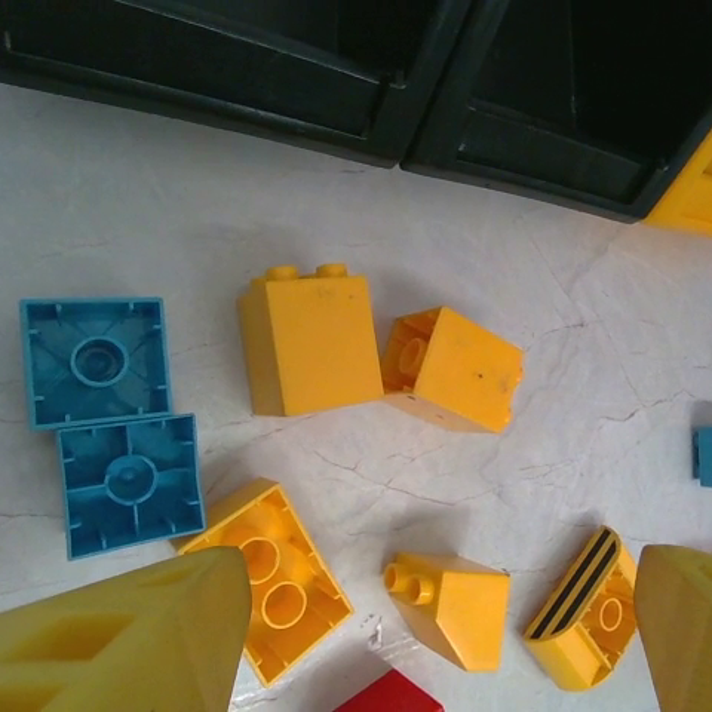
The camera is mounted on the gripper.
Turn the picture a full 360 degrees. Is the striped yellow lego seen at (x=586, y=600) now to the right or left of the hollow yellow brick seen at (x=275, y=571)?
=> Right.
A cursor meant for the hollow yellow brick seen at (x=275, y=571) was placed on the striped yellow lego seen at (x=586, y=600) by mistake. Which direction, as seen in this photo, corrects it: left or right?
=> Left.
